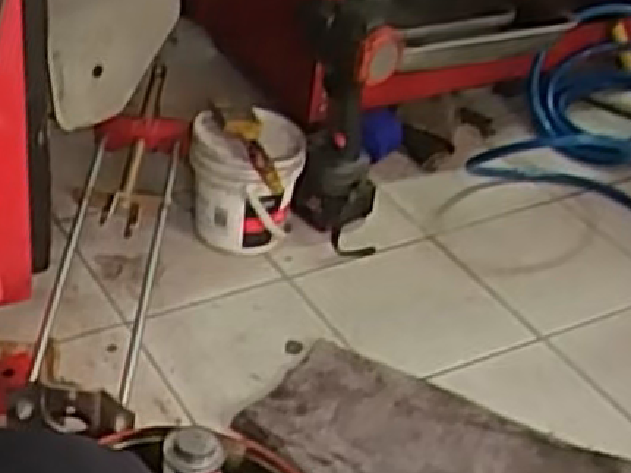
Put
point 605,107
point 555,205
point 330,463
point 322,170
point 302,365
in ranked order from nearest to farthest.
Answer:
1. point 330,463
2. point 302,365
3. point 322,170
4. point 555,205
5. point 605,107

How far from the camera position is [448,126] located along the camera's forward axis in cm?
153.7

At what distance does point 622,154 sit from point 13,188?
0.786 metres

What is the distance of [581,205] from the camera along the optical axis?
141.4 centimetres

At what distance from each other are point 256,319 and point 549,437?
315mm

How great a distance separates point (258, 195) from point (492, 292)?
0.963 feet

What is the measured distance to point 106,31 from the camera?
41.15 inches

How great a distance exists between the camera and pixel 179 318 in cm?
112.7

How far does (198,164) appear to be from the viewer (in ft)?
3.838

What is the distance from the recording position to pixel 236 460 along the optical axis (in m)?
0.925

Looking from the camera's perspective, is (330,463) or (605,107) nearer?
(330,463)

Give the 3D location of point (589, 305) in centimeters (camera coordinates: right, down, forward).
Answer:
(30.1, 7.8, 124.8)

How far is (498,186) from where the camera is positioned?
1.422m

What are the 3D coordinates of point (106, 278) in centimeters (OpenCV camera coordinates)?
(-22.7, 4.6, 115.7)

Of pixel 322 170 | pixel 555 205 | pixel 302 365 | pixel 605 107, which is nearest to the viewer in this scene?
pixel 302 365

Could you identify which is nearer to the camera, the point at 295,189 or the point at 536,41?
the point at 295,189

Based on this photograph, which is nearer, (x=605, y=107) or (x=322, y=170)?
(x=322, y=170)

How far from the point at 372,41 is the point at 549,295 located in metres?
0.353

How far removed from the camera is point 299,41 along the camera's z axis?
1.424m

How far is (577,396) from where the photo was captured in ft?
3.713

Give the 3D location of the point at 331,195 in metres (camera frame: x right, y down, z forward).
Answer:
(0.017, -0.046, 1.256)

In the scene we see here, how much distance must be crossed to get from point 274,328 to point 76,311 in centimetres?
20.9

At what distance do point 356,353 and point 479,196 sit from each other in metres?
0.370
